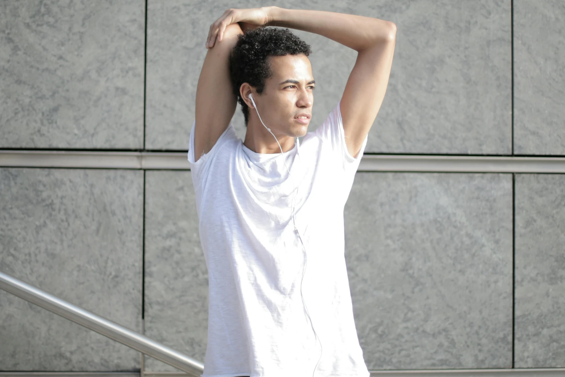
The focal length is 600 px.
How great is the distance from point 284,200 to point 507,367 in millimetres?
1808

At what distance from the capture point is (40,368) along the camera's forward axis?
2.75 metres

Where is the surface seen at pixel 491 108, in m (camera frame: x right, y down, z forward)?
(0.98, -0.38, 2.81)

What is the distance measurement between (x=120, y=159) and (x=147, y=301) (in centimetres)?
65

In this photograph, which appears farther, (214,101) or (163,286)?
(163,286)

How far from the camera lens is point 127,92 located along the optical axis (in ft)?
8.93

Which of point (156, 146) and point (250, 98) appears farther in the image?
point (156, 146)

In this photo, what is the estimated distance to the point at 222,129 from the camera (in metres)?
1.80

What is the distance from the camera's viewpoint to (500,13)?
281cm

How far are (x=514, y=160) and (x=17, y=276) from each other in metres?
2.36

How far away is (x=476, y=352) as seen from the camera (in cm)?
282

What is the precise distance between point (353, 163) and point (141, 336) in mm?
1181

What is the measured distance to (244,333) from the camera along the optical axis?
1.58 meters

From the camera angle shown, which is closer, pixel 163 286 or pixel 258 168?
pixel 258 168

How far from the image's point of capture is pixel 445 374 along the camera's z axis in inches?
111

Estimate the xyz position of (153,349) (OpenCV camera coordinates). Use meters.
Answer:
(-0.50, 0.62, 2.34)

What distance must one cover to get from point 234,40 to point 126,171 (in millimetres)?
1166

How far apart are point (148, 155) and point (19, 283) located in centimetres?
77

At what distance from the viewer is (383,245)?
2.80 meters

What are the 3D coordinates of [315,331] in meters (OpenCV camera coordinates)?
(0.09, 0.37, 1.57)

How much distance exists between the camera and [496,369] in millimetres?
2833
